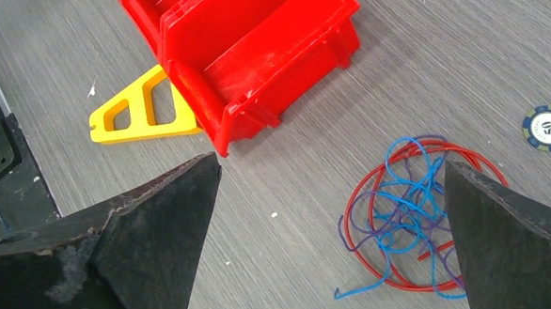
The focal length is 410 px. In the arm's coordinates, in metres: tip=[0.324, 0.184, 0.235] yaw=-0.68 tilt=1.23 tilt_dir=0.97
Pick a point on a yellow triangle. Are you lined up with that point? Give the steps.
Yellow triangle: pixel (133, 99)
Going straight down, the gripper lands at: (390, 223)
Offset right in the image ≈ -0.269 m
Offset up in the image ≈ 0.134 m
Image right, in the arm's axes = (cos(yaw), sin(yaw)) = (cos(-0.68), sin(-0.68)) = (0.778, -0.629)
Image up, in the arm's axes = (-sin(yaw), cos(yaw)) = (0.629, 0.778)
Move = offset right * image right + offset up * image up = -0.269 * (0.778, -0.629) + 0.134 * (0.629, 0.778) = (-0.125, 0.273) m
Goal = tip + move = (0.324, 0.184) + (-0.125, 0.273) = (0.199, 0.457) m
Distance to move = sqrt((-0.125)^2 + 0.273^2) = 0.300 m
Lined up (within 0.02 m)? 0.300 >= 0.02, so no
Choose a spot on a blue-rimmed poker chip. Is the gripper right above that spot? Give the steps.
Blue-rimmed poker chip: pixel (549, 127)
Going straight down, the gripper lands at: (390, 223)
Offset right in the image ≈ 0.138 m
Offset up in the image ≈ 0.076 m
Image right, in the arm's axes = (cos(yaw), sin(yaw)) = (cos(-0.68), sin(-0.68)) = (0.778, -0.629)
Image up, in the arm's axes = (-sin(yaw), cos(yaw)) = (0.629, 0.778)
Move = offset right * image right + offset up * image up = 0.138 * (0.778, -0.629) + 0.076 * (0.629, 0.778) = (0.155, -0.028) m
Goal = tip + move = (0.324, 0.184) + (0.155, -0.028) = (0.479, 0.156) m
Distance to move = sqrt(0.155^2 + (-0.028)^2) = 0.158 m
Lined up (within 0.02 m)? 0.158 >= 0.02, so no
